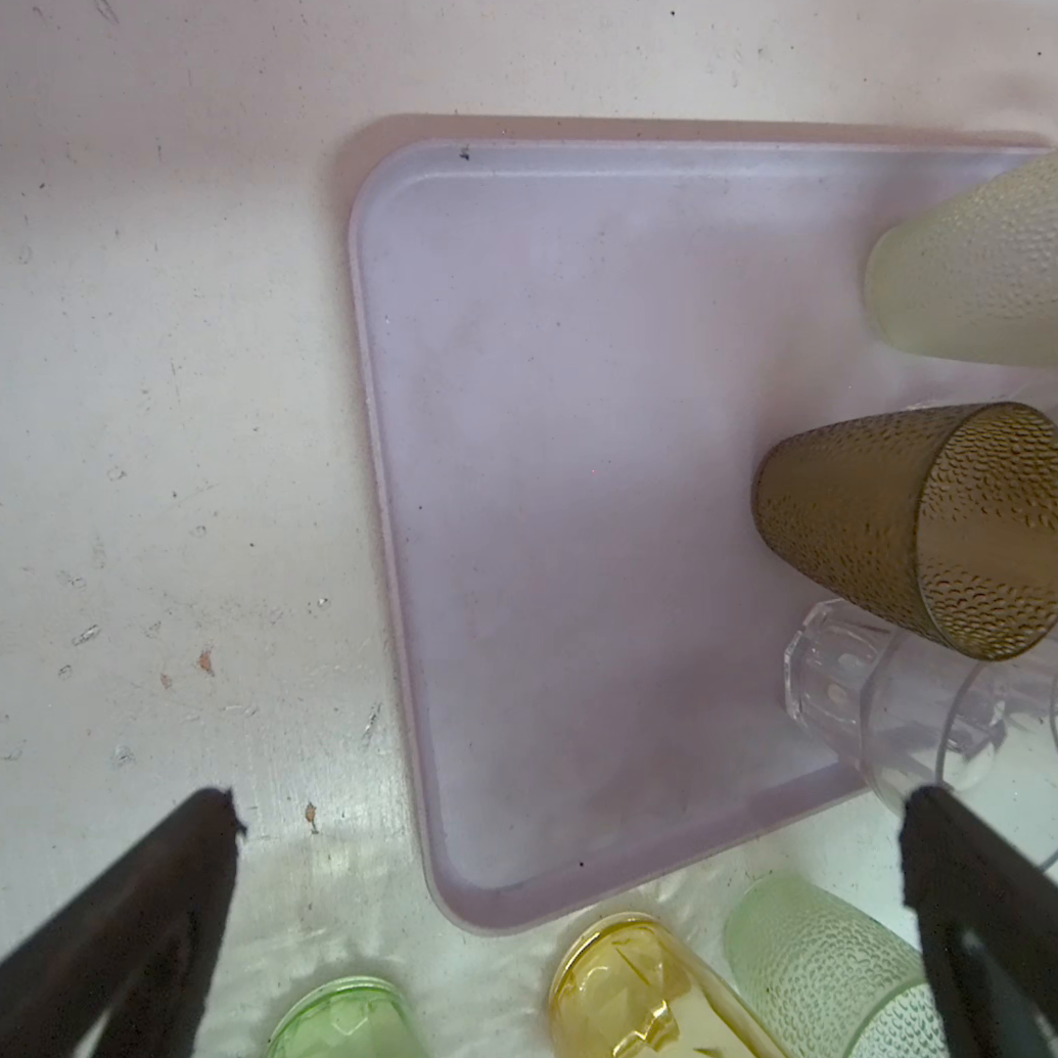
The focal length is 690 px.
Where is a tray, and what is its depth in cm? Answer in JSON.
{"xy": [612, 323], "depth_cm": 26.9}
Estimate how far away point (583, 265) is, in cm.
26.3
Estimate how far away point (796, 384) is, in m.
0.301
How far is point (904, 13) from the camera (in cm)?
31.8
